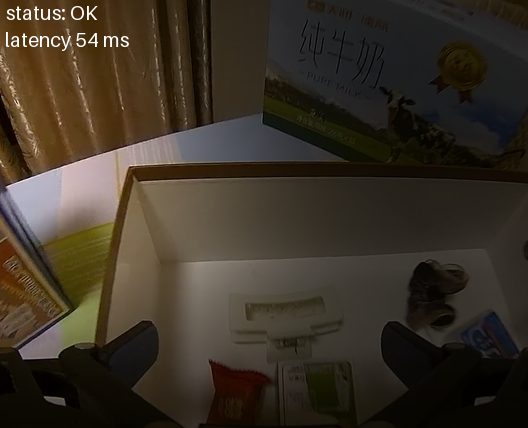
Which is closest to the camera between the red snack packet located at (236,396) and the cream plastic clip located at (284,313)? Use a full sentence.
Weighing the red snack packet located at (236,396) against the cream plastic clip located at (284,313) for camera distance, the nearer is the red snack packet.
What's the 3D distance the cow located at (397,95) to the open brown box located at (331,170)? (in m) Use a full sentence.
distance from the cow located at (397,95) to the open brown box located at (331,170) is roughly 0.147 m
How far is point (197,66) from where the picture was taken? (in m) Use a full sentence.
By my estimate, point (197,66) is 1.221 m from the camera.
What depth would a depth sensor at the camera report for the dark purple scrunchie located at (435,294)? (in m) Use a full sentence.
The dark purple scrunchie located at (435,294) appears at a camera distance of 0.280 m.
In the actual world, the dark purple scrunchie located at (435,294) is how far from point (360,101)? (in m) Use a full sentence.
The Euclidean distance from the dark purple scrunchie located at (435,294) to point (360,101) measures 0.207 m.
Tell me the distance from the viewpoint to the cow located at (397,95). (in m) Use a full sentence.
The cow located at (397,95) has a depth from the camera of 0.333 m.
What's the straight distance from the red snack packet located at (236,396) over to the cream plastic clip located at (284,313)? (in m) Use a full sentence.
The Euclidean distance from the red snack packet located at (236,396) to the cream plastic clip located at (284,313) measures 0.074 m.
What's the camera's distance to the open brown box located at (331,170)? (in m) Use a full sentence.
The camera is separated from the open brown box located at (331,170) by 0.250 m.
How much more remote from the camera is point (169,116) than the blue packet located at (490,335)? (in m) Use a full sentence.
Relative to the blue packet located at (490,335), point (169,116) is further back by 1.093 m.
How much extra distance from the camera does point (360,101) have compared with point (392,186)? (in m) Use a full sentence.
The depth offset of point (360,101) relative to point (392,186) is 0.099 m.
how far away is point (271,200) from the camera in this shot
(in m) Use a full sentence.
Point (271,200) appears at a camera distance of 0.266 m.
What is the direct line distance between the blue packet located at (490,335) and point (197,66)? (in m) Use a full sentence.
The distance of the blue packet located at (490,335) from point (197,66) is about 1.229 m.
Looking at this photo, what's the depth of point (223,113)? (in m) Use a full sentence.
The depth of point (223,113) is 1.261 m.
